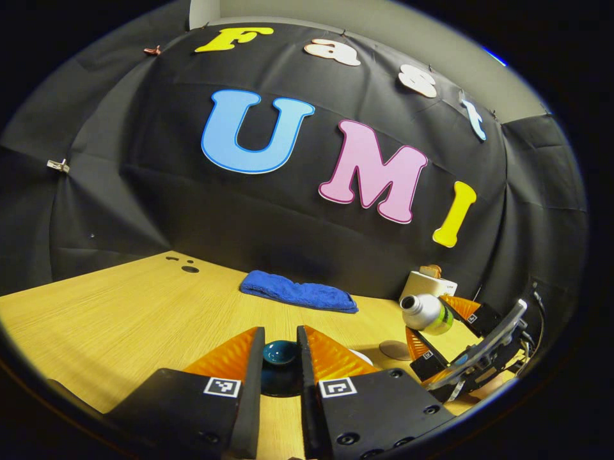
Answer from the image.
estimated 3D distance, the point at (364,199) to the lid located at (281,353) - 66.0 centimetres
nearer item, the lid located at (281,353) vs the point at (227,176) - the lid located at (281,353)
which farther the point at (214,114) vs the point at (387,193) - the point at (387,193)
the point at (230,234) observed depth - 66.4 centimetres
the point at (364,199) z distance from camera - 69.6 centimetres
